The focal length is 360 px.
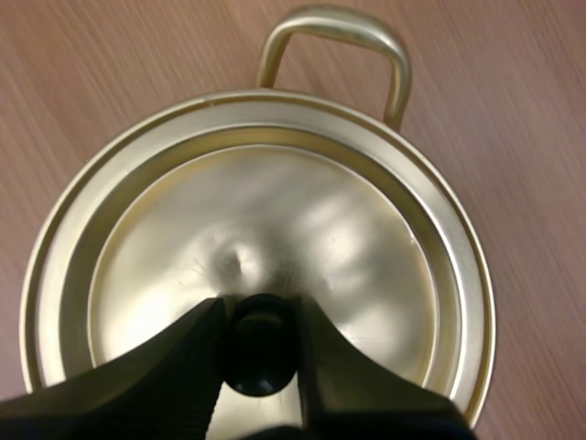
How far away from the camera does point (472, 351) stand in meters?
0.131

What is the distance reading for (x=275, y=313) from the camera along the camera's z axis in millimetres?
118

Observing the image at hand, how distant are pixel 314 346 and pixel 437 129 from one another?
0.541ft

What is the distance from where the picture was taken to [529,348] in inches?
8.05

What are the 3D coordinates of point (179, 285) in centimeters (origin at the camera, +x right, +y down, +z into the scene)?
(-4.8, 2.6, 14.1)

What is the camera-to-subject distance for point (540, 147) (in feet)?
0.670

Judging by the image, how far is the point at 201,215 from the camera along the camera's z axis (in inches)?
5.54

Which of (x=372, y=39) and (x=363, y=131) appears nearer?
(x=372, y=39)

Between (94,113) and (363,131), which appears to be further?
(94,113)

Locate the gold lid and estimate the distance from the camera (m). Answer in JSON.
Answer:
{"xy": [275, 229], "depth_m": 0.141}

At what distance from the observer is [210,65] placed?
8.20 inches

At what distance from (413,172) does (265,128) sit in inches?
2.30

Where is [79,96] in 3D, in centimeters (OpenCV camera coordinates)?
(-13.1, -7.3, 21.0)

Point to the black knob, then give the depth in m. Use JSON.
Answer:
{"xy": [261, 353], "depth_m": 0.113}

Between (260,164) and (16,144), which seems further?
(16,144)

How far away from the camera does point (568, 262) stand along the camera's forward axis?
0.204 metres

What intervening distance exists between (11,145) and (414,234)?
234 millimetres

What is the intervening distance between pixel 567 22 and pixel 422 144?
10.9 cm

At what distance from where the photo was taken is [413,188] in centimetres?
13.5
